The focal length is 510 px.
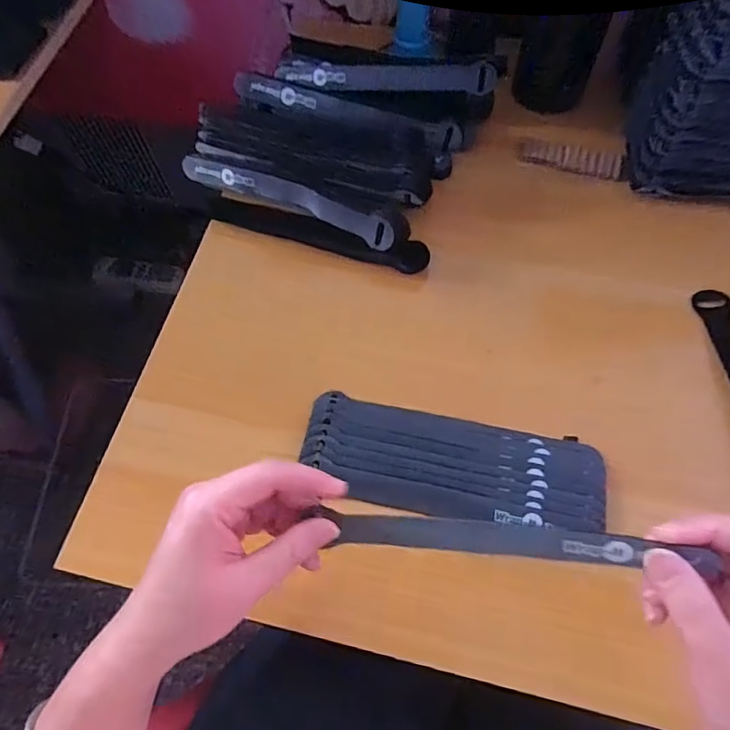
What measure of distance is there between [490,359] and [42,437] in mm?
786

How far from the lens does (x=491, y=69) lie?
0.47 metres

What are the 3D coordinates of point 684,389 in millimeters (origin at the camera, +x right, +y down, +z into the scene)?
(242, 18, 382)

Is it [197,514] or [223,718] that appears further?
[223,718]

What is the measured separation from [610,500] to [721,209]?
0.915 ft

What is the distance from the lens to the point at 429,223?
493 millimetres

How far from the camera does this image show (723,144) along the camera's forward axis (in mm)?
414

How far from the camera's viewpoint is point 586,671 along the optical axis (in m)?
0.31

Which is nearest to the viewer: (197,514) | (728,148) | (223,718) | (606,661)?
(197,514)

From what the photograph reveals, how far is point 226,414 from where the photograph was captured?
1.453 feet

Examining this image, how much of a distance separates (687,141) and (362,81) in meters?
0.30

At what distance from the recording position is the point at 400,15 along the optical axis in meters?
0.54

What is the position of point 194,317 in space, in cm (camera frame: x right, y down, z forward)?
(-14.1, -3.9, 41.9)

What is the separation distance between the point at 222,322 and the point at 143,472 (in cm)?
13.7

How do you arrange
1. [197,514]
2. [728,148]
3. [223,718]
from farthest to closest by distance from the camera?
[728,148], [223,718], [197,514]

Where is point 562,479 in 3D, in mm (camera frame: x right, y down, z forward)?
(131, 76, 335)

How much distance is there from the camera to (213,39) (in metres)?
0.69

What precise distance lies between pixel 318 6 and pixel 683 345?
583 mm

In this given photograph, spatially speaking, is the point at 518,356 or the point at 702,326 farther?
the point at 518,356

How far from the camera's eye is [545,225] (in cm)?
47.6

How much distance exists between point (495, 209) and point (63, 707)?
479 mm

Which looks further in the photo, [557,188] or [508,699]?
[557,188]

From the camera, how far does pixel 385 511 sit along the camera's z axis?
270 mm
